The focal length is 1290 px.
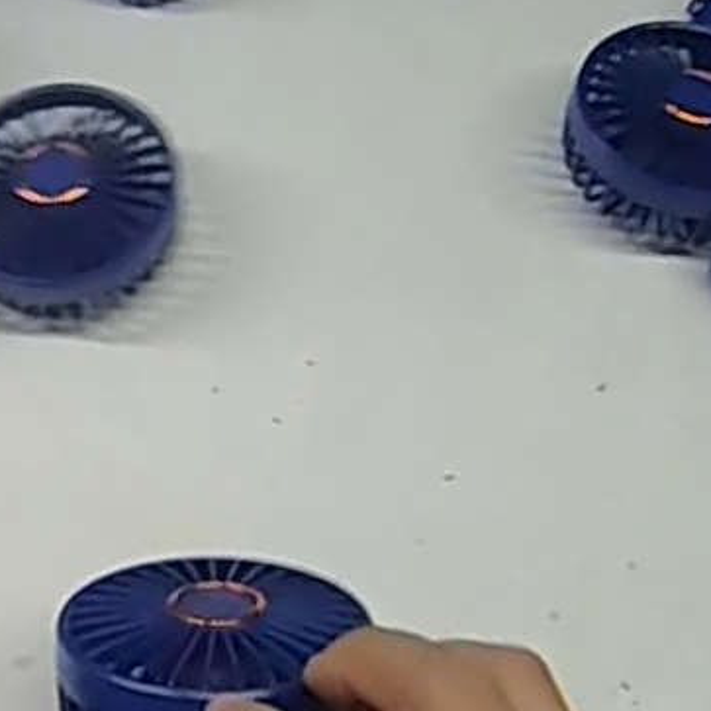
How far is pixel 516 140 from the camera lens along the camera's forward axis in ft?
1.780

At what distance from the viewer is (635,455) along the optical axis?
47.6cm

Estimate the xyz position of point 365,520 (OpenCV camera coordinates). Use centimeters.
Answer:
(0.3, 5.8, 46.1)

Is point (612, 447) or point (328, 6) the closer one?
point (612, 447)

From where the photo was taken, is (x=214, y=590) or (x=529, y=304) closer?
(x=214, y=590)

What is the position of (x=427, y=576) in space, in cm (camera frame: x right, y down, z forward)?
(2.5, 7.7, 45.4)

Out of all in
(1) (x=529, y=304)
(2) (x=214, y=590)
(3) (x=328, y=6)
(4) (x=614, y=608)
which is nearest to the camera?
(2) (x=214, y=590)

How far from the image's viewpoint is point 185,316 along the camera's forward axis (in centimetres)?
49.4

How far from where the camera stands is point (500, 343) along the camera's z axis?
497 millimetres

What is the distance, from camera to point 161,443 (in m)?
0.464

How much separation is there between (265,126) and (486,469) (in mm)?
178

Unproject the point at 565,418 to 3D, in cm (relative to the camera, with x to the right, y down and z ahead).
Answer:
(7.7, 2.3, 48.2)

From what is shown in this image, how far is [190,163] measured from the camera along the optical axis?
53.2 cm

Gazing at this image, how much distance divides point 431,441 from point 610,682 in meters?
0.102

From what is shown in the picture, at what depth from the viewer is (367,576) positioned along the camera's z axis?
0.453 meters

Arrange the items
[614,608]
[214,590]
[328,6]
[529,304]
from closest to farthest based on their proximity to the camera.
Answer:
[214,590], [614,608], [529,304], [328,6]

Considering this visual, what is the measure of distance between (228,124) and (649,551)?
241mm

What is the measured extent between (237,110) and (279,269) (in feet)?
0.268

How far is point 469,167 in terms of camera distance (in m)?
0.537

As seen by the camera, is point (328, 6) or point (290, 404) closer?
point (290, 404)

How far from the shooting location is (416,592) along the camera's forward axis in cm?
45.2

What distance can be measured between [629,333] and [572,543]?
3.51 inches

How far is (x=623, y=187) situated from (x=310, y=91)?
0.461 ft
